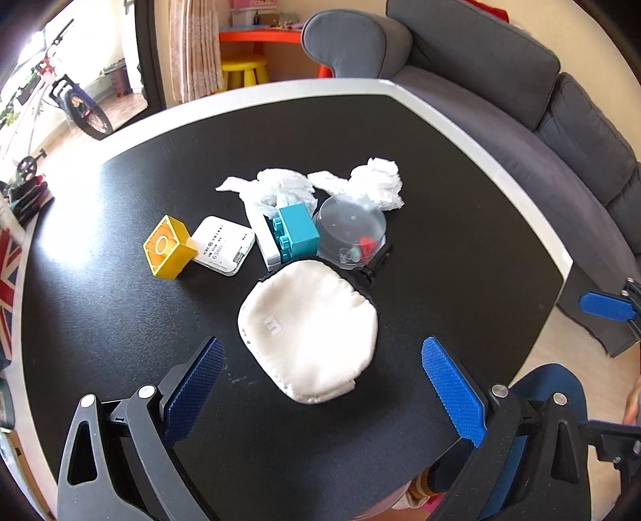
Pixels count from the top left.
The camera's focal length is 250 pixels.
(1) gripper aperture needed for the white pouch at x=309, y=329?
a: 0.08 meters
b: 0.04 meters
Solution: a
(2) What's the distance from my viewpoint to the teal block at x=299, y=231?
a: 0.15 meters
b: 0.24 meters
Solution: a
(3) how far away is the white pouch at x=309, y=329 from the camera in this shot
a: 0.14 meters
b: 0.38 meters
c: 0.23 meters
d: 0.08 meters
Solution: a
(4) how far is it the teal block at x=299, y=231 to the white card at x=224, y=245
a: 0.06 meters
b: 0.01 meters
c: 0.03 meters
d: 0.12 meters
Solution: a
(5) From the white pouch at x=309, y=329, how far is the yellow block at x=168, y=247?
a: 0.37 meters
b: 0.16 meters
c: 0.25 meters
d: 0.11 meters
Solution: d
